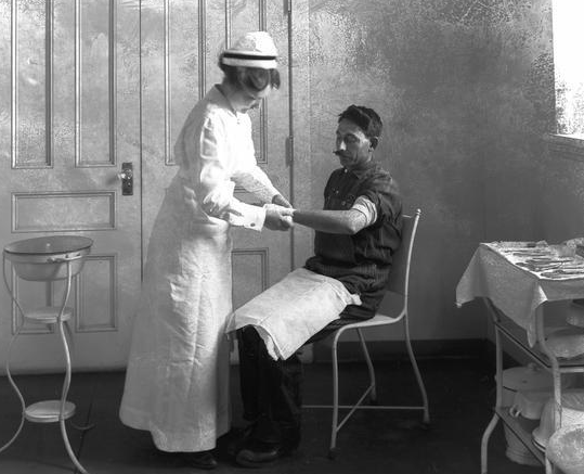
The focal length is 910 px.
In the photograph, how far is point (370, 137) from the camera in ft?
12.1

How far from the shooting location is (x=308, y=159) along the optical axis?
15.8ft

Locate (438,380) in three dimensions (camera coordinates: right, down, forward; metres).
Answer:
(0.74, 0.72, 4.60)

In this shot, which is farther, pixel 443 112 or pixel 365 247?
pixel 443 112

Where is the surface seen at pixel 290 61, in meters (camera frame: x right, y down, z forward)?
(-0.01, -0.92, 4.77)

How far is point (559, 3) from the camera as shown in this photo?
13.4 ft

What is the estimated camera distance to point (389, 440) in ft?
12.3

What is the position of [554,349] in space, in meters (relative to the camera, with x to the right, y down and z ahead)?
(0.85, 0.36, 2.96)

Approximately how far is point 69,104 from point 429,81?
6.19 ft

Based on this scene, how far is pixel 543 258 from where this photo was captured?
10.5 ft

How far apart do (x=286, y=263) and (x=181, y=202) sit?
1.48 meters

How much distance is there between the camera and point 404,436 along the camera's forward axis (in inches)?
149

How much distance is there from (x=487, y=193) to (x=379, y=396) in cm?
130

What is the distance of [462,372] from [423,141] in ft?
4.05

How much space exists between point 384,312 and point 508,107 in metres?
1.24

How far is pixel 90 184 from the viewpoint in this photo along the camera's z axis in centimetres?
471

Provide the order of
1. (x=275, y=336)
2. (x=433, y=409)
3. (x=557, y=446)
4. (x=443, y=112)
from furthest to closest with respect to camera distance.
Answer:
(x=443, y=112) > (x=433, y=409) > (x=275, y=336) > (x=557, y=446)

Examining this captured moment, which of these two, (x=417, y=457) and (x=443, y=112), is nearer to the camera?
(x=417, y=457)

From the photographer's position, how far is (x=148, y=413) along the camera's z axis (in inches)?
139

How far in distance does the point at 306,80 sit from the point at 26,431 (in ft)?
7.31

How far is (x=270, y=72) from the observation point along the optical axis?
345cm

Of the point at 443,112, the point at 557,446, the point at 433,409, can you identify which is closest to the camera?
the point at 557,446

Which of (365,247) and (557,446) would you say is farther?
(365,247)
